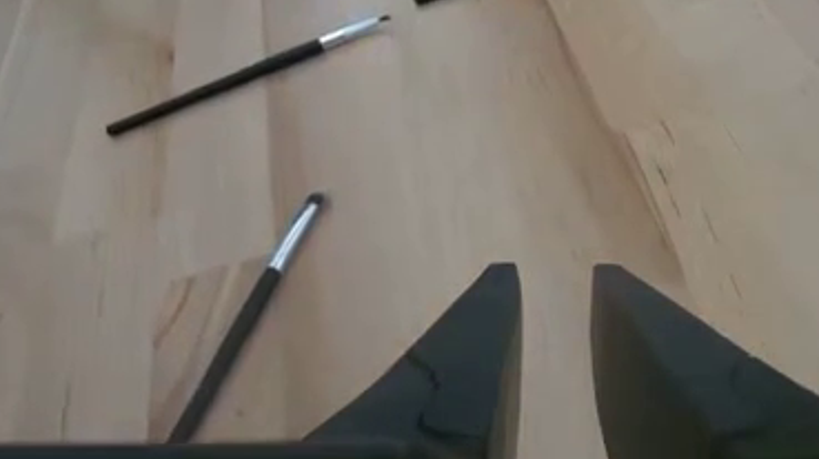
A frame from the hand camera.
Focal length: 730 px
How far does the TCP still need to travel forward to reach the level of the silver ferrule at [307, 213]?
The approach-axis offset between the TCP and the silver ferrule at [307, 213] is 163 millimeters.
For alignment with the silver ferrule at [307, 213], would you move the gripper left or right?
From the hand's current position, the silver ferrule at [307, 213] is to the left.
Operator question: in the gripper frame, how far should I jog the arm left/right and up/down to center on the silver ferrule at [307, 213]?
To center the silver ferrule at [307, 213] on the tool axis, the gripper moves 83 millimeters left and 58 millimeters down.
